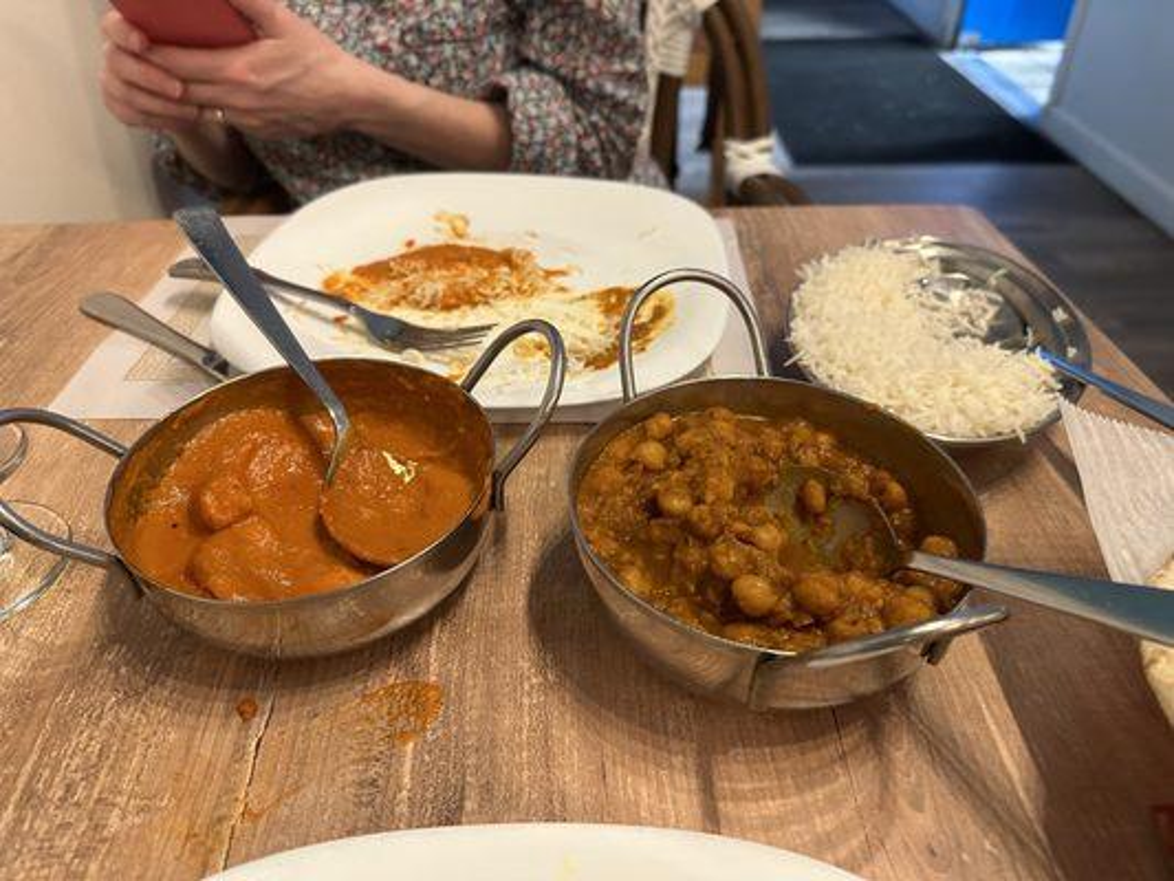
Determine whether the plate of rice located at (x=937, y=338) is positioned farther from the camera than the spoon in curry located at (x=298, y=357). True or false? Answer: True.
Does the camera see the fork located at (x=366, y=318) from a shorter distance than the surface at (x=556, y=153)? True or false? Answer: True.
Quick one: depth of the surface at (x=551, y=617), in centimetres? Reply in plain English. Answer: The depth of the surface at (x=551, y=617) is 45.5 cm.
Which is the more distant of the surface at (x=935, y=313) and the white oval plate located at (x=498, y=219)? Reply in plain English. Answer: Ranking the surface at (x=935, y=313) and the white oval plate located at (x=498, y=219) by depth, the farther comes out as the white oval plate located at (x=498, y=219).
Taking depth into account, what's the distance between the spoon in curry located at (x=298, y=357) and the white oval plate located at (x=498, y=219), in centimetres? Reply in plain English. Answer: A straight line from the spoon in curry located at (x=298, y=357) to the white oval plate located at (x=498, y=219) would be 25.4 cm long.
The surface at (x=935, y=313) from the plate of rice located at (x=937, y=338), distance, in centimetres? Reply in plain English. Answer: The plate of rice located at (x=937, y=338) lies at a distance from the surface at (x=935, y=313) of about 2.3 cm.
